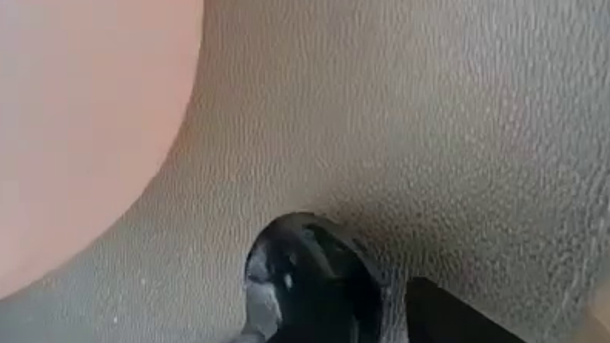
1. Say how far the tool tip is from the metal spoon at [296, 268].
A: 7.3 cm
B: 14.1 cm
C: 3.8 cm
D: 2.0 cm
D
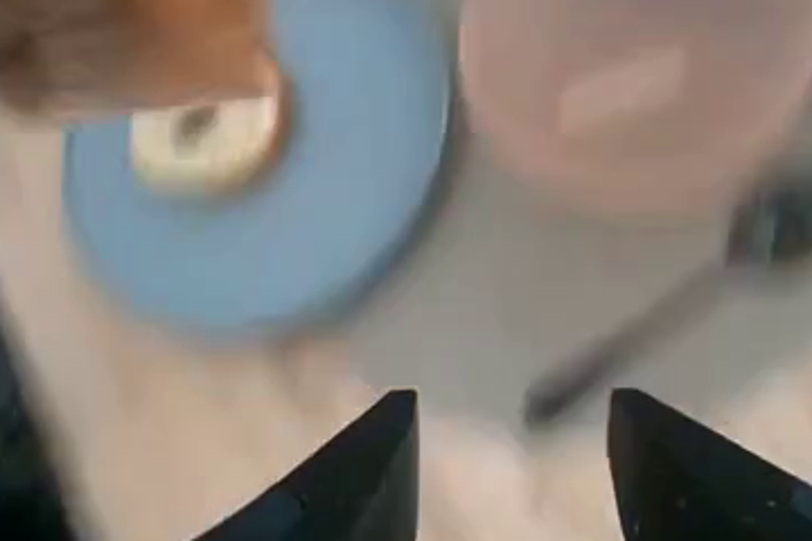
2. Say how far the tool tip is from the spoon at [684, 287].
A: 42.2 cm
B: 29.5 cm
B
